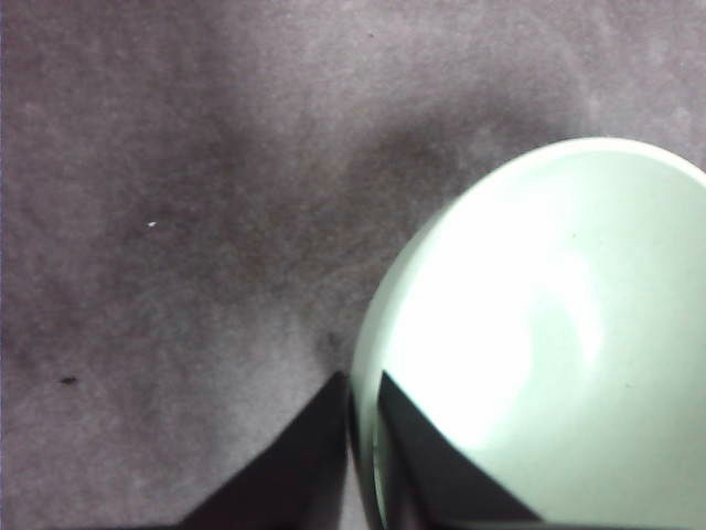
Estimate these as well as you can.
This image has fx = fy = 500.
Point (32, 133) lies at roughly 13.3 cm from the camera.
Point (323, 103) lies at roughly 15.9 cm from the camera.
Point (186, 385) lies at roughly 14.5 cm from the camera.
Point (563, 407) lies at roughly 17.2 cm from the camera.
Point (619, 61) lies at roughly 19.7 cm from the camera.
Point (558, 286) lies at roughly 17.0 cm from the camera.
